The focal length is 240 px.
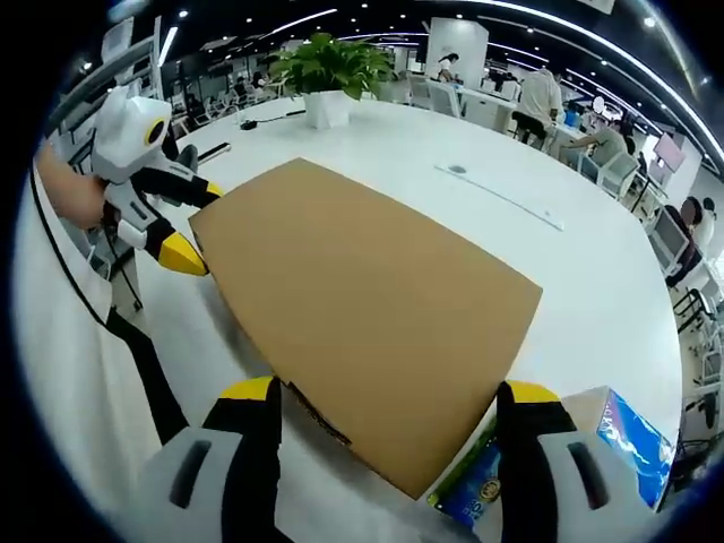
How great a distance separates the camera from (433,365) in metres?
0.105

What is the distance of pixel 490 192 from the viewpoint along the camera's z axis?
1.330 ft

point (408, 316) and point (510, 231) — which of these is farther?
point (510, 231)

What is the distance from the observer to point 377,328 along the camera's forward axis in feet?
0.384

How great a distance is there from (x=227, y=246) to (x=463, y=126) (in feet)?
3.044

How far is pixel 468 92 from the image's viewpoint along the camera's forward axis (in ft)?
7.231

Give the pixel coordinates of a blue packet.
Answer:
(628, 436)

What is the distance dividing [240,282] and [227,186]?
40.0cm

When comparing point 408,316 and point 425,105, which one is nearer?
point 408,316

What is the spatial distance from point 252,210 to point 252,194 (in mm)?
31

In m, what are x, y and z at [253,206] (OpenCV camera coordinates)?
(-0.111, -0.062, 0.183)

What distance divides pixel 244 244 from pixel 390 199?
0.119 meters

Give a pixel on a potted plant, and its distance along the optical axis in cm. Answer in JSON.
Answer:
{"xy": [328, 74], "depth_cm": 46.1}

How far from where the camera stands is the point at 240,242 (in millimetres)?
156

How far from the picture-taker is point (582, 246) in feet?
1.088

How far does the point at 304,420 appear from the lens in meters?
0.165

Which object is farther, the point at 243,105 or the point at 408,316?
the point at 243,105

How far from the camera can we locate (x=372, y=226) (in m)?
0.164

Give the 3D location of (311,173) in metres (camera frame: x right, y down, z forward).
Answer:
(-0.068, -0.102, 0.214)
